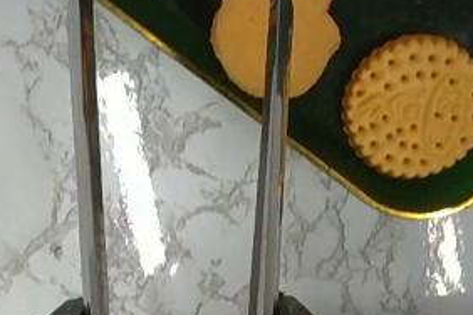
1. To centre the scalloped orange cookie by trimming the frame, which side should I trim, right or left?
Left.
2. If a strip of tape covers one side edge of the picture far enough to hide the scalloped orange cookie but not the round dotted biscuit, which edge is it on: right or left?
Left.
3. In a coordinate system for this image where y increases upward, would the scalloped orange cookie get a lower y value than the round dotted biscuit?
No.
